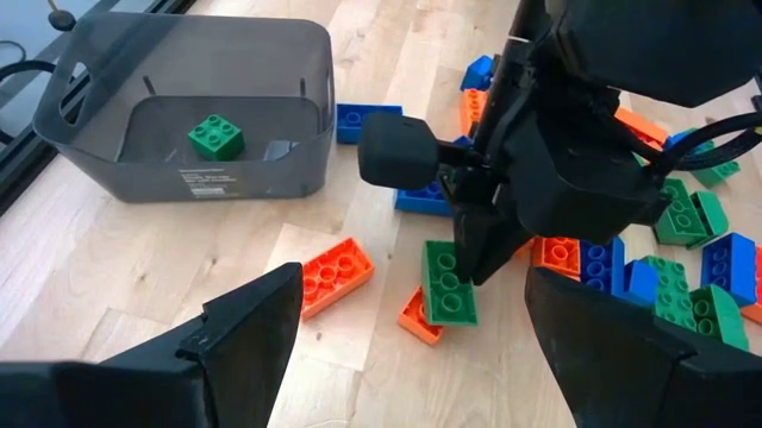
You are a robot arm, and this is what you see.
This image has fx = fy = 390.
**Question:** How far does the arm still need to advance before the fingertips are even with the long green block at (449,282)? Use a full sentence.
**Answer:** Projected onto the approach axis, the distance from the fingertips to the long green block at (449,282) comes to 144 millimeters.

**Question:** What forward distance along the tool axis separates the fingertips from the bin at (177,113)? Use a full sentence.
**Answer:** Ignoring sideways offset, the bin at (177,113) is ahead of the fingertips along the approach axis by 288 millimeters.

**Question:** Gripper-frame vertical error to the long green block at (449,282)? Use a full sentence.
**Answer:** The up/down offset of the long green block at (449,282) from the tool axis, in the tool frame, is 80 millimeters down.

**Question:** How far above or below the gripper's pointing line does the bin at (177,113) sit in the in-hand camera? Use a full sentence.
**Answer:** In the wrist camera image, the vertical offset of the bin at (177,113) from the gripper's pointing line is 24 millimeters up.

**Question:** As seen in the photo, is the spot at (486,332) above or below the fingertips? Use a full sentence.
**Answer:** In the photo, the spot at (486,332) is below the fingertips.

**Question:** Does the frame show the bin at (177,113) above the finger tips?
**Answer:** Yes.

